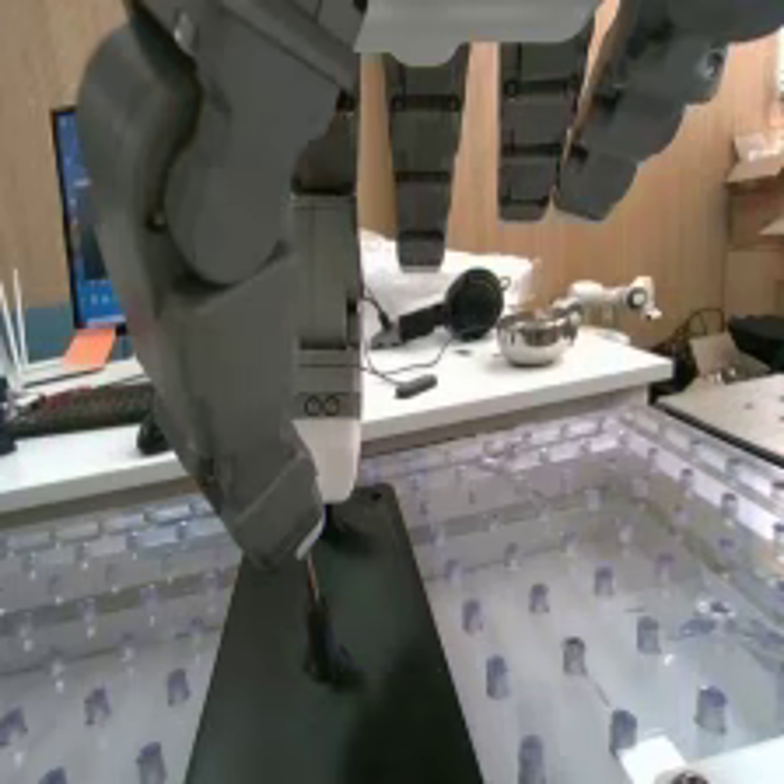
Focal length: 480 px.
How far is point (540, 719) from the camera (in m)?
0.127
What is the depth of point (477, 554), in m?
0.195
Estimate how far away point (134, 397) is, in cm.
78.0
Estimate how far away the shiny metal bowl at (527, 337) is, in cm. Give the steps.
Physical size ≈ 11.4 cm
Endpoints: (498, 337), (575, 337)
Size in the image = 575 - 498 = 77 px
Distance from the camera = focal length * physical size / size in the image = 480 * 11.4 / 77 = 71.1 cm
